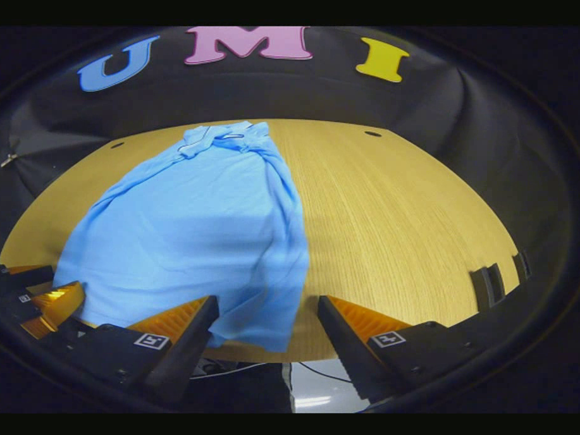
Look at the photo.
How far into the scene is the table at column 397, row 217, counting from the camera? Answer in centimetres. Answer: About 27.6 centimetres.
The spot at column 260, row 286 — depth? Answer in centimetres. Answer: About 17.1 centimetres.
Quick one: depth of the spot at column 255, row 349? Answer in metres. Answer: About 0.127 metres.
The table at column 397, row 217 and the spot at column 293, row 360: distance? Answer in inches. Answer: About 10.1 inches.
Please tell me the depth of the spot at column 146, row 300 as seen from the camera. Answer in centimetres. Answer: About 13.9 centimetres.
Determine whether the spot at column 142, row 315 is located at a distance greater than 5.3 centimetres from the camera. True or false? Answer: True.
